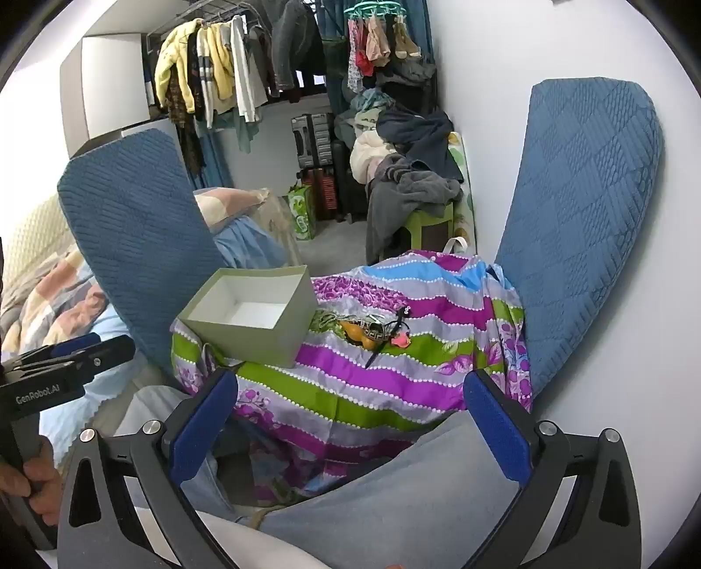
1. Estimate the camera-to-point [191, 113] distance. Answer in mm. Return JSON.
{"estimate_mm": 1219}
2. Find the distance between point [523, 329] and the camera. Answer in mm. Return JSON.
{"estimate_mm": 427}
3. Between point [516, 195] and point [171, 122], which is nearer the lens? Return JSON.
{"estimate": "point [516, 195]"}
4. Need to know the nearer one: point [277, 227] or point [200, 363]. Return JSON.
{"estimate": "point [200, 363]"}
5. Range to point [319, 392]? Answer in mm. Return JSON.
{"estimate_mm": 423}
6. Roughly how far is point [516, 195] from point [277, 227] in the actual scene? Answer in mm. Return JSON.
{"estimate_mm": 929}
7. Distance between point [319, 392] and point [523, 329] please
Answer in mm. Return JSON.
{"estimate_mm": 389}
